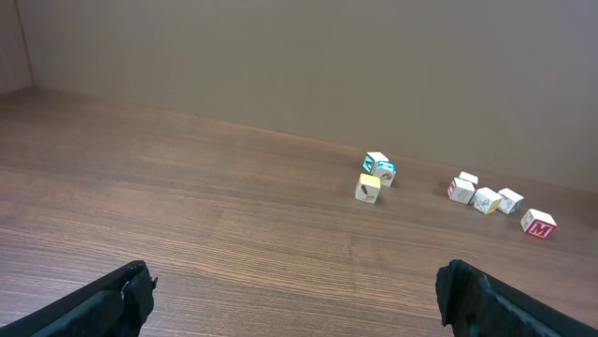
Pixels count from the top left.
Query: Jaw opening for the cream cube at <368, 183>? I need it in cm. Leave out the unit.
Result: 3.3
